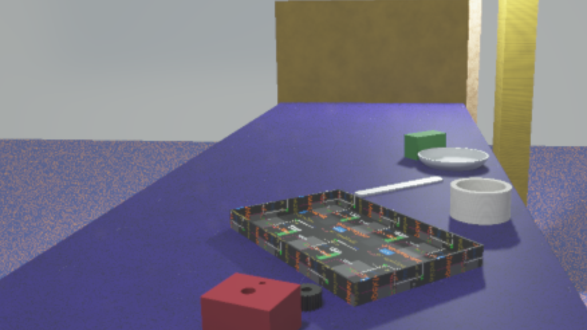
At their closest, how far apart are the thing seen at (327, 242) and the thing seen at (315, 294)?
Approximately 2.2 centimeters.
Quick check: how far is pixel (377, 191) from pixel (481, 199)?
Approximately 22.5 centimeters.
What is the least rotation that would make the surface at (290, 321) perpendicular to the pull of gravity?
Approximately 90°.
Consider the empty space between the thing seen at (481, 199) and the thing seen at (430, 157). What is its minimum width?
Approximately 22.4 centimeters.
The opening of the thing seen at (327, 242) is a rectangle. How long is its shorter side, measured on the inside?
Approximately 19.0 centimeters.
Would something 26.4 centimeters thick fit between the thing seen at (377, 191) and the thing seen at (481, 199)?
No.
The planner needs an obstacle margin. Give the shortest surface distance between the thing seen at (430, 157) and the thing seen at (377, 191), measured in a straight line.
Approximately 6.1 centimeters.
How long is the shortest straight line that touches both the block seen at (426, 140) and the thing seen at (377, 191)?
Approximately 16.7 centimeters.
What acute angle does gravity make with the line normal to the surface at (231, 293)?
Approximately 0°.
